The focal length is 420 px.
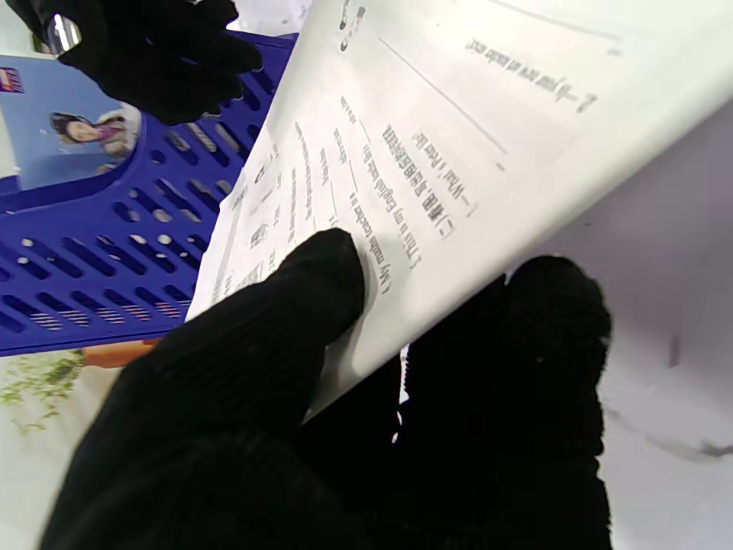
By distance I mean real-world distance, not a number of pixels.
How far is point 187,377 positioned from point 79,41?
19.2 cm

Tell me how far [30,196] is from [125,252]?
86 mm

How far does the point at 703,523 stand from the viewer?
0.114m

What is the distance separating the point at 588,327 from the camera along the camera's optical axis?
3.09 inches

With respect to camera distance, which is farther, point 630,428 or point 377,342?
point 630,428

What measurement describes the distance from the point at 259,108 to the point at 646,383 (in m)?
0.325

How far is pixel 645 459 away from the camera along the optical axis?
0.126 meters

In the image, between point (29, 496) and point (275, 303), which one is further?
point (29, 496)

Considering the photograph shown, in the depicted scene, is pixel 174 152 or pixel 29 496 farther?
pixel 29 496

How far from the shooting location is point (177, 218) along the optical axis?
0.347 metres

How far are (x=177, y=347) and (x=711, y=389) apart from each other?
0.428 feet

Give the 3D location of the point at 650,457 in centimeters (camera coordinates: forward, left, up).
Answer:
(12.5, -8.5, -5.5)

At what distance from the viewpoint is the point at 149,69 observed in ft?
0.692

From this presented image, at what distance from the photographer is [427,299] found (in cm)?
9.0

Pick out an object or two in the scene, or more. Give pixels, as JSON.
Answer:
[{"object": "white worksheet booklet", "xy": [487, 130]}]

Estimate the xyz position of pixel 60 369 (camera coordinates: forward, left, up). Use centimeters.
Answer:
(54.1, 41.5, -12.8)

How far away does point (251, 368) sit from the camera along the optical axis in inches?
2.64

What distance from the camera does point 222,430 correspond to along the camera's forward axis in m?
0.060
